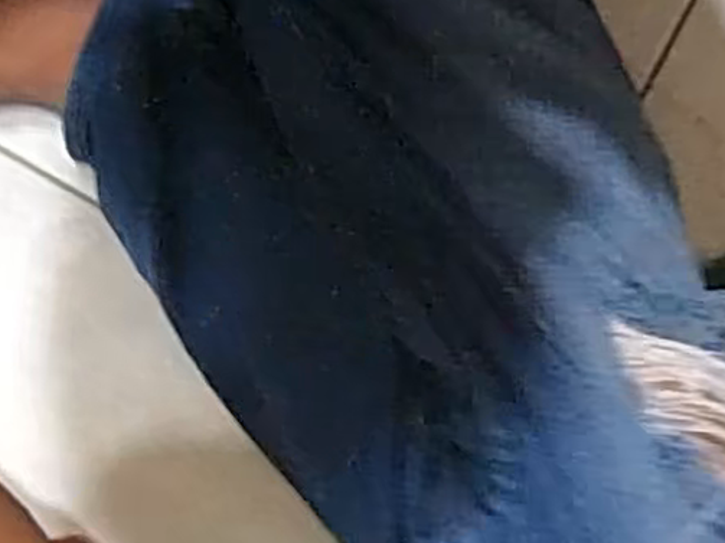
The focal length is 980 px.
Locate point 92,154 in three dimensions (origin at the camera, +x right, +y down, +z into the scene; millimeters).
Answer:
(-133, -57, 468)

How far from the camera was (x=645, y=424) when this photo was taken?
1.148 ft

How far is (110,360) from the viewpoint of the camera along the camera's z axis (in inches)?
18.14

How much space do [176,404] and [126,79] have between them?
0.508 ft

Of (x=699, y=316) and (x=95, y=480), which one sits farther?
(x=95, y=480)

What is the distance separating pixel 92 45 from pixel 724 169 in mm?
324

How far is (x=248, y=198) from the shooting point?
1.416 feet

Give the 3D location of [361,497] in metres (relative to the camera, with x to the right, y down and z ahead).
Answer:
(-0.002, 0.081, 0.373)

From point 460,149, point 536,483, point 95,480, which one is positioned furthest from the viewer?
point 95,480

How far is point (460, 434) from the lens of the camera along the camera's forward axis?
0.35 metres

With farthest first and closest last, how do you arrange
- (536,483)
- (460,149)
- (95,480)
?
(95,480)
(460,149)
(536,483)

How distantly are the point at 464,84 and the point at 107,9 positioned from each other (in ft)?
0.60

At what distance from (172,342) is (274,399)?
7.6 cm

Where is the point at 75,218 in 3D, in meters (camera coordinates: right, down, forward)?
(-0.148, -0.027, 0.494)

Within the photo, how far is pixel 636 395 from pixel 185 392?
20.1 cm

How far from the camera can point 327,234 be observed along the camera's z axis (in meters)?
0.41

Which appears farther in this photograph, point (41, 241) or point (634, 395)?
point (41, 241)

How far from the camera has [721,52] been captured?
565 millimetres

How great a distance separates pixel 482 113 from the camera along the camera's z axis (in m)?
0.40

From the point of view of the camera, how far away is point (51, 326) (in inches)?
18.26

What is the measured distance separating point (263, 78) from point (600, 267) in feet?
0.53

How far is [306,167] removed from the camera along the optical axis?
16.24 inches

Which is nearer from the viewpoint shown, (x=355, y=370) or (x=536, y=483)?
(x=536, y=483)
